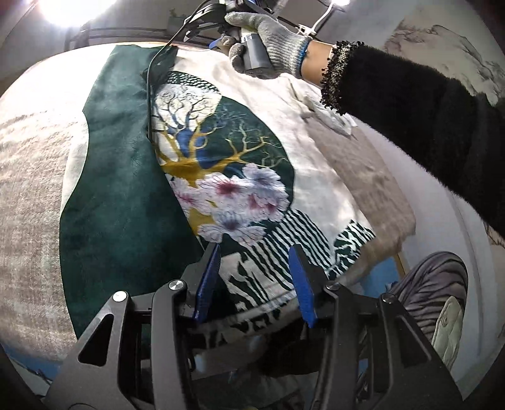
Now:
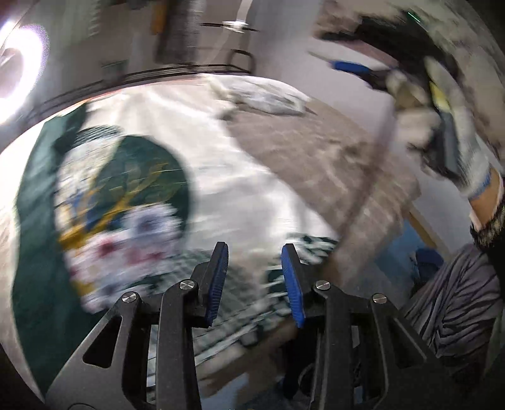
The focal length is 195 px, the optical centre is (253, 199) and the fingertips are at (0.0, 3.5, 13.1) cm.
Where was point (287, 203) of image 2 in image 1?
[347, 200]
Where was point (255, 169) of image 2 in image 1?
[329, 169]
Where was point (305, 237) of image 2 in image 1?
[358, 225]
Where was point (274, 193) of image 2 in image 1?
[340, 191]
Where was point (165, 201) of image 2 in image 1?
[270, 167]
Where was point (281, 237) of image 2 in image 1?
[345, 221]
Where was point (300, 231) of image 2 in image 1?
[355, 221]
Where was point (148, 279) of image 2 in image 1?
[265, 222]
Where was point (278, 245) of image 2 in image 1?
[343, 226]
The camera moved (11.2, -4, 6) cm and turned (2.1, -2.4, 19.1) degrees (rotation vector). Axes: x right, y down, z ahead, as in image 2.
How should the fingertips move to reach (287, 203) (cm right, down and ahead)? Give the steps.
In image 1: (347, 200)
Lens distortion: too large to triangulate
Depth ~ 20.3 cm
Right of the camera = (x - centre x) * depth / focal length = (287 - 253) * 20.3 / 195 = 3.5 cm
Down from the camera = (y - centre y) * depth / focal length = (203 - 199) * 20.3 / 195 = 0.4 cm
Offset = (right, down, depth) - fingertips = (3.5, 0.4, 20.3) - (0.0, 3.5, 13.1) = (3.5, -3.1, 7.2) cm
Is that point where the fingertips would close? no
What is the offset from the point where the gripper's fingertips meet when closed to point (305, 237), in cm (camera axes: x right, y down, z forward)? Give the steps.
In image 1: (358, 225)
Lens distortion: too large to triangulate
Depth ~ 16.9 cm
Right of the camera ~ 4.7 cm
Down from the camera ~ 3.4 cm
Offset = (right, down, depth) - fingertips = (4.7, 3.4, 16.9) - (0.0, 3.5, 13.1) = (4.7, -0.1, 3.8) cm
Is that point where the fingertips would close? no
